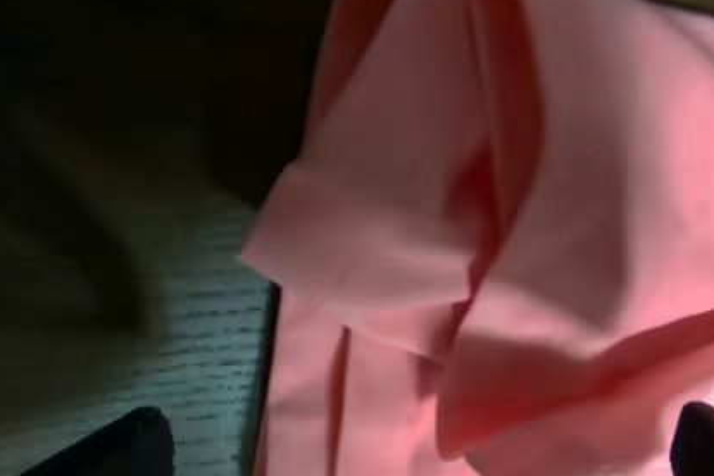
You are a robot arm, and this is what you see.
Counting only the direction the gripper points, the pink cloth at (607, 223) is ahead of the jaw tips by 1.9 cm.
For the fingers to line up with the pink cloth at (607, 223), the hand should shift 3.6 cm to the right.
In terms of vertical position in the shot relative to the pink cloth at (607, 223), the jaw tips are further down.
